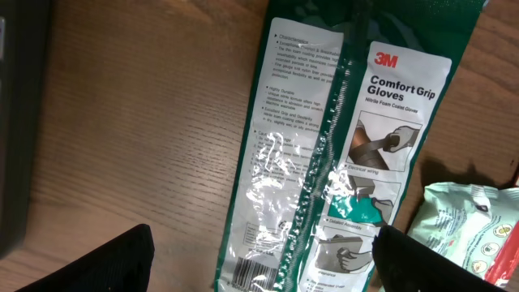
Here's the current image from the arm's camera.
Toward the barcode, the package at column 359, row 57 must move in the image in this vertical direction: down.
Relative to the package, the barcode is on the left in the image.
